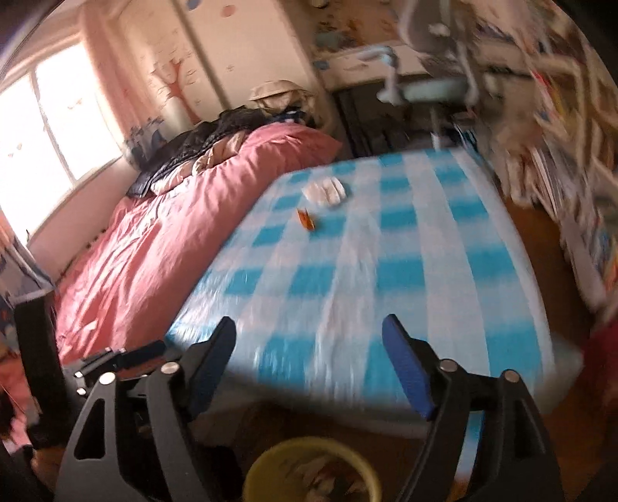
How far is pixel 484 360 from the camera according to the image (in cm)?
14.7

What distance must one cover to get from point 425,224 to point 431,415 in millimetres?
291

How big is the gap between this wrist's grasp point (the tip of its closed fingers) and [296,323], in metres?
0.137

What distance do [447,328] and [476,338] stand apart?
1.22 inches

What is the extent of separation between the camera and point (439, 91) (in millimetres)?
600

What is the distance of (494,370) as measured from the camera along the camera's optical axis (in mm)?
135

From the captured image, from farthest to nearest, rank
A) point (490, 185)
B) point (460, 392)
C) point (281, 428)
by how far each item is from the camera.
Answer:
point (281, 428), point (490, 185), point (460, 392)

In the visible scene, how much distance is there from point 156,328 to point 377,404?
34.8 cm

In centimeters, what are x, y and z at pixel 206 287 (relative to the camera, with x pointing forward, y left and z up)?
(37.5, 17.3, -4.7)

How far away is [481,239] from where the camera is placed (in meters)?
0.240

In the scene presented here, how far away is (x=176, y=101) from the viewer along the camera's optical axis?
4.203 ft

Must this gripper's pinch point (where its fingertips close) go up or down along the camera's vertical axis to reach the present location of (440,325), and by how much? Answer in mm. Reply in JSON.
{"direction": "down", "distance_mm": 26}

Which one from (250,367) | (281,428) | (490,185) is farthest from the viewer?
(281,428)

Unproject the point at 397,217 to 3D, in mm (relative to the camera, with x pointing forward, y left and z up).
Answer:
(333, -132, 62)

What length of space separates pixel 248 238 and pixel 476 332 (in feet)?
1.299

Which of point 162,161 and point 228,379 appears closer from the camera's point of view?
point 228,379

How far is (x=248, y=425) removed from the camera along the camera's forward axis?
500 millimetres

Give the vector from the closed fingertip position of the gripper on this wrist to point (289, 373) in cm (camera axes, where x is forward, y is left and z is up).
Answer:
(8.6, 2.0, -7.7)

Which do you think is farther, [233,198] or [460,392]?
[233,198]

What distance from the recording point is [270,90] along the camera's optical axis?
1006mm

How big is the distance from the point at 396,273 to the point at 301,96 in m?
1.165

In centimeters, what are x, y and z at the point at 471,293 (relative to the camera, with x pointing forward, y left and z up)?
(20.0, -16.6, -3.4)

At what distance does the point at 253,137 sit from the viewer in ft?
2.940

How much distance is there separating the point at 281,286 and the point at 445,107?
172.7 cm

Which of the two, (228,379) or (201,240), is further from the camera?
(201,240)

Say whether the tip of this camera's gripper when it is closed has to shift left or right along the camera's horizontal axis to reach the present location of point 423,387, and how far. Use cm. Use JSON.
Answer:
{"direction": "right", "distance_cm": 3.7}

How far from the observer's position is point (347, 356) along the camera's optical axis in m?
0.209
